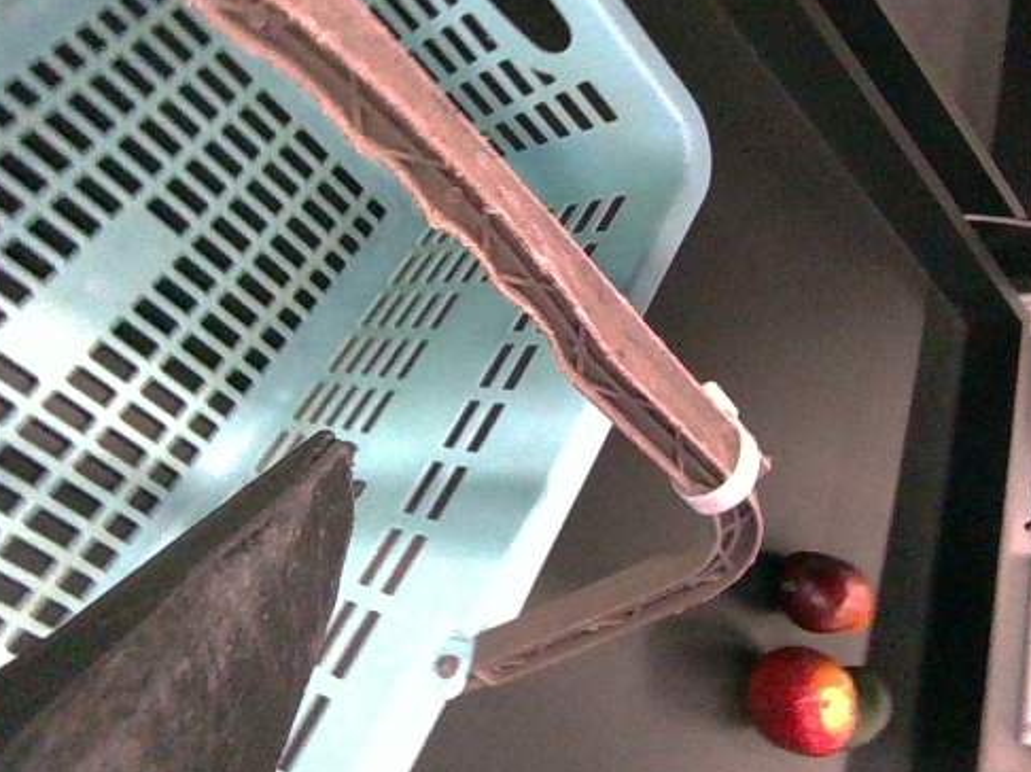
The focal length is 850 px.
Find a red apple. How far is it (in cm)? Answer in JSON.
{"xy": [800, 694], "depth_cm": 63.9}
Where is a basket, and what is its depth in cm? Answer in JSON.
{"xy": [187, 283], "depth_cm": 40.3}
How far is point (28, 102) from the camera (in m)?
0.367
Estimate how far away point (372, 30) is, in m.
0.146
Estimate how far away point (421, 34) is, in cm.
41.4
